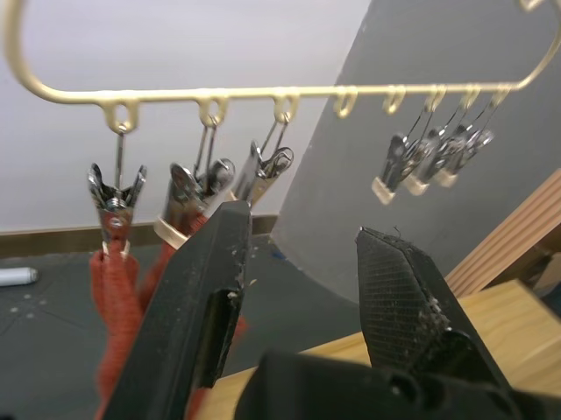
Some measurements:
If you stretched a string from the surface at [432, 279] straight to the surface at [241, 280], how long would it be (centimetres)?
4.0 centimetres or so.
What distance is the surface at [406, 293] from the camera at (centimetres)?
Approximately 7.4 centimetres.
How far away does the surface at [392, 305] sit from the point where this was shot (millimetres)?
77 millimetres from the camera.
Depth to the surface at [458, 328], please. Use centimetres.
About 6.2 centimetres.
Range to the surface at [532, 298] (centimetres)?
Approximately 42.6 centimetres.
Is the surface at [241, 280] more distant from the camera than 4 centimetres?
Yes
